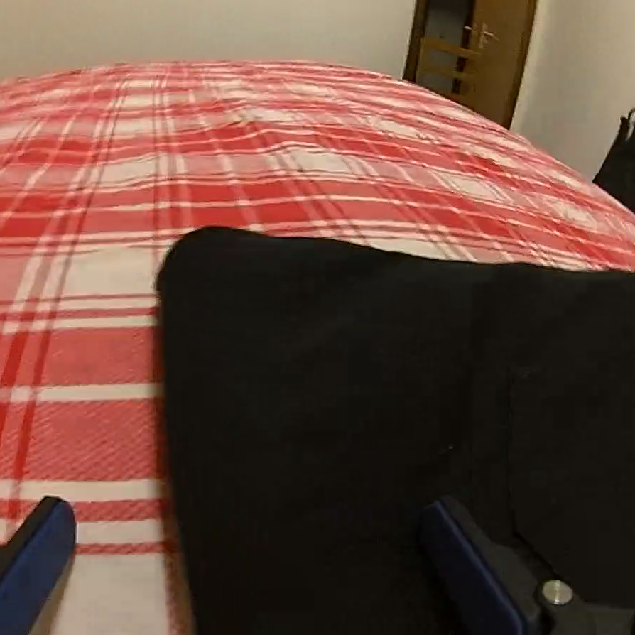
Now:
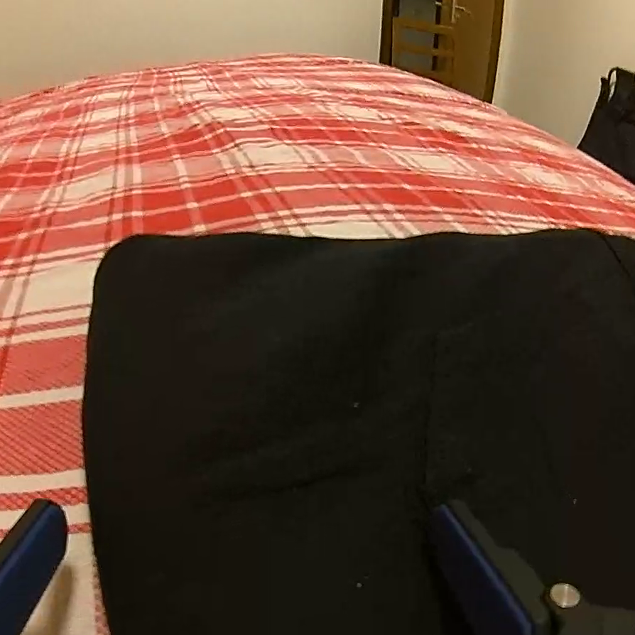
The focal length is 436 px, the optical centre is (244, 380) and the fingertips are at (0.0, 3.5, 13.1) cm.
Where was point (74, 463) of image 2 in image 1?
[138, 472]
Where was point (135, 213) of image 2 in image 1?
[183, 203]
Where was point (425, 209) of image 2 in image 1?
[474, 234]
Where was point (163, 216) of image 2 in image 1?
[214, 211]
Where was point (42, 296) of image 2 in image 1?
[86, 280]
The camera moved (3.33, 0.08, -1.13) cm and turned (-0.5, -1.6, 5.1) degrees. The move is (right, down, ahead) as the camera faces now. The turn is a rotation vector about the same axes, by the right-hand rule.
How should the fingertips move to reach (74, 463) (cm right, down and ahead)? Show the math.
Match in image 1: (138, 472)
Lens distortion: too large to triangulate
Depth ≈ 14.4 cm
Right of the camera ≈ -6.0 cm
Down from the camera ≈ 2.9 cm
From the fingertips = (right, down, depth) - fingertips = (-6.0, 2.9, 14.4) - (0.0, 3.5, 13.1) = (-6.0, -0.6, 1.3) cm
Would the fingertips close on that exact spot? no
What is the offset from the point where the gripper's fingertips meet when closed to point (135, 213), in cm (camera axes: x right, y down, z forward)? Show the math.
Match in image 1: (183, 203)
Lens distortion: too large to triangulate
Depth ≈ 28.3 cm
Right of the camera ≈ -7.6 cm
Down from the camera ≈ -11.7 cm
From the fingertips = (right, down, depth) - fingertips = (-7.6, -11.7, 28.3) - (0.0, 3.5, 13.1) = (-7.6, -15.2, 15.2) cm
Would the fingertips close on that exact spot? no
